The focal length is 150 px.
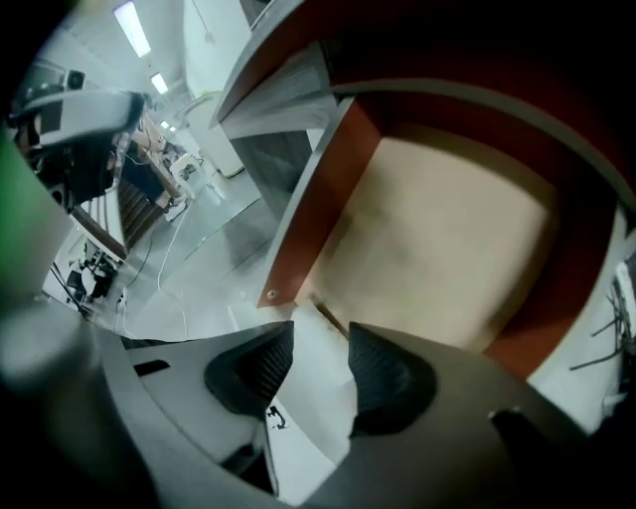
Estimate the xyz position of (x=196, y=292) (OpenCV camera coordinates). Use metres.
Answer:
(-0.641, 0.209, 0.632)

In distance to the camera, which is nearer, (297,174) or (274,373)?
(274,373)

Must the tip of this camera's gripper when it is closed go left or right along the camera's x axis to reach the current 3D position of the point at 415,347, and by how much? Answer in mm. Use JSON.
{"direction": "right", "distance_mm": 51}

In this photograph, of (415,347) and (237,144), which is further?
(237,144)

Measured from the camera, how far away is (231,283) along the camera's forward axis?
0.681 metres

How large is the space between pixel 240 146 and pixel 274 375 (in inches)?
29.12

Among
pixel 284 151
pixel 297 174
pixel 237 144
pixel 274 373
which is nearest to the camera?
pixel 274 373

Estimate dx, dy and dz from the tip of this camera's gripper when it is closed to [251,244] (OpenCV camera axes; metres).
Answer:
(-0.385, -0.100, 0.706)

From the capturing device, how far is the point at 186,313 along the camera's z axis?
1.911 feet

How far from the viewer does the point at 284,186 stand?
0.727 meters

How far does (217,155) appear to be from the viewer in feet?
3.239

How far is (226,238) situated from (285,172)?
0.470m

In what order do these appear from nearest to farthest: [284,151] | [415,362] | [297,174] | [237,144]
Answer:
[415,362] → [237,144] → [284,151] → [297,174]

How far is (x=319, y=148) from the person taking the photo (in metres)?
0.103

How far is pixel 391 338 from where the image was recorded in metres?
0.069

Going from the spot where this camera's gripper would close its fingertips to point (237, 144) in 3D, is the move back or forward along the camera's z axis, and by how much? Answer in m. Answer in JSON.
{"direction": "forward", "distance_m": 0.388}

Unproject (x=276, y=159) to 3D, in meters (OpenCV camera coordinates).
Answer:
(-0.205, -0.432, 0.622)

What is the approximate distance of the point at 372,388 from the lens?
63 millimetres

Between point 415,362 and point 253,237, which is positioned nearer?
point 415,362

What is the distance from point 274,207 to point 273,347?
78.6 cm

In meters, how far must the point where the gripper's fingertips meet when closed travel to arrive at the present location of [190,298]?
0.863

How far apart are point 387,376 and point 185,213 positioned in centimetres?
154.7

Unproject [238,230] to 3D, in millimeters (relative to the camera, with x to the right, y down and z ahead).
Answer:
(-457, -122, 765)

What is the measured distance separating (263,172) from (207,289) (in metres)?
0.643

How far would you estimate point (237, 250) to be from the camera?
76.8cm

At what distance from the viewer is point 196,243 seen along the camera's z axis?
0.724 metres
